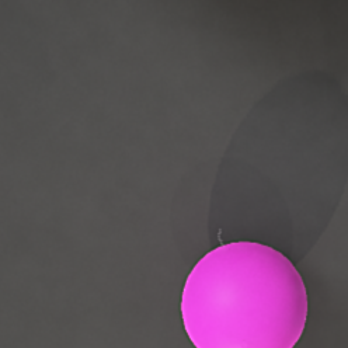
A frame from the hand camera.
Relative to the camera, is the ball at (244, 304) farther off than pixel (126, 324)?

no

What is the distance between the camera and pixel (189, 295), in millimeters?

I'd estimate 146 millimeters.

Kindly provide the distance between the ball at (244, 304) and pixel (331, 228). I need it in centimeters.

approx 4.7 centimeters

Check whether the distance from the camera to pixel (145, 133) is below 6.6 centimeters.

no

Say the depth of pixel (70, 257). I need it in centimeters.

18.0 centimeters.

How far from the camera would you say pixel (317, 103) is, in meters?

I'd estimate 0.148 meters.

